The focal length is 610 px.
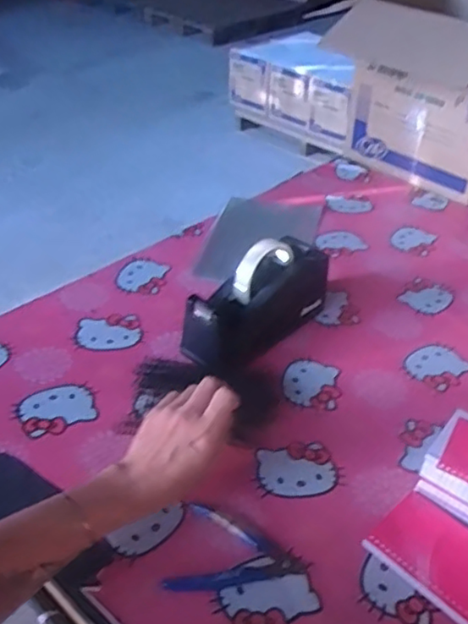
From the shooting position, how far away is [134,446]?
0.575m

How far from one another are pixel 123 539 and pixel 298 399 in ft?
0.829

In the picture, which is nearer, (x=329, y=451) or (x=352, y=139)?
(x=329, y=451)

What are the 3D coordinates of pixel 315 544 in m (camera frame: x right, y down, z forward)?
(0.077, 0.220, 0.564)

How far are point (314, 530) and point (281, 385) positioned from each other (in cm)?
19.3

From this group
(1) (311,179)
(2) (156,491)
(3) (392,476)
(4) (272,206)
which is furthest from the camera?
(1) (311,179)

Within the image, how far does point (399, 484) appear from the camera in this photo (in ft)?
2.013

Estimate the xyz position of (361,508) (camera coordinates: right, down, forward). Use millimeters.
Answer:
(128, 196, 594)

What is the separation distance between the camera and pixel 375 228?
41.48 inches

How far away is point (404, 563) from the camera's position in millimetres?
541

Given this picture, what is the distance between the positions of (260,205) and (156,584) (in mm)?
700

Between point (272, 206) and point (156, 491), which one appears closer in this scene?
point (156, 491)

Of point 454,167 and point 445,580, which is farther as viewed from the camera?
point 454,167

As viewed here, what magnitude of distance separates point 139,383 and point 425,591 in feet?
1.235

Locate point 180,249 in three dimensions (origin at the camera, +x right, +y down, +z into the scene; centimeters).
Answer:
(-8.2, -9.7, 97.9)

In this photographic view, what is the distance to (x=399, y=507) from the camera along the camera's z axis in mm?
591

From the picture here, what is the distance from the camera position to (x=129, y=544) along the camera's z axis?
1.859 ft

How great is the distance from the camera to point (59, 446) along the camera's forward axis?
2.165 ft

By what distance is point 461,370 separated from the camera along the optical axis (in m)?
0.758

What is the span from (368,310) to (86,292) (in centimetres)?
39.7

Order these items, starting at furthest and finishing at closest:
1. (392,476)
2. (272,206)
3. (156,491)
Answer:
(272,206), (392,476), (156,491)

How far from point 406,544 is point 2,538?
1.153ft

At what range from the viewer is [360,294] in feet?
2.915
